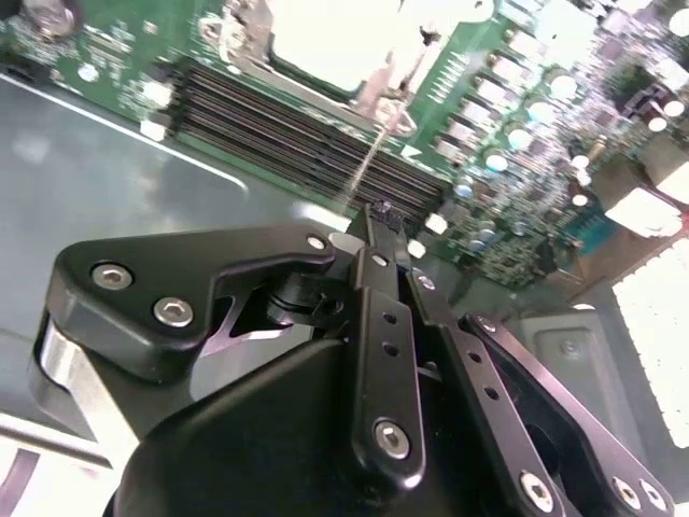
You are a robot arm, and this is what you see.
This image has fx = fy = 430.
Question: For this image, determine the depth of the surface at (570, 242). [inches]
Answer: Approx. 9.0 in.

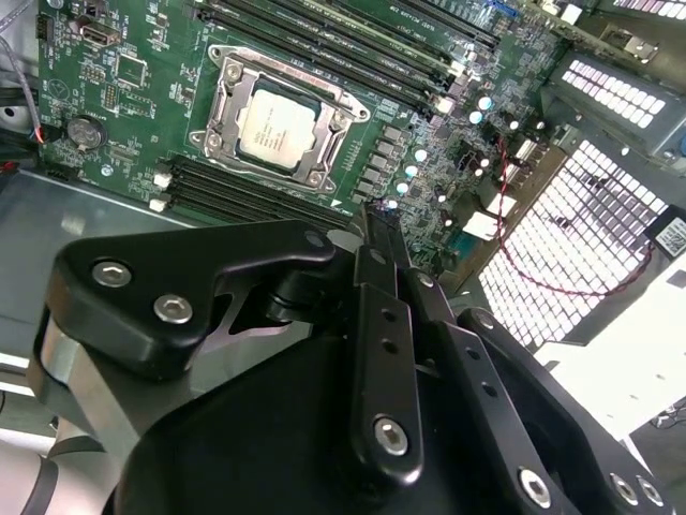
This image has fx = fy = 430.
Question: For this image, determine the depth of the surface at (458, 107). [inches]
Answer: Approx. 10.5 in.

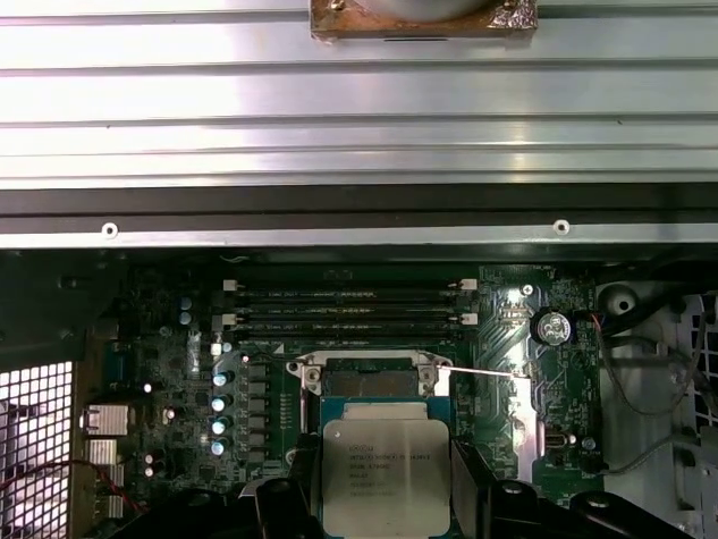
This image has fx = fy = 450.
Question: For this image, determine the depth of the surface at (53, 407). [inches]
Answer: Approx. 9.1 in.

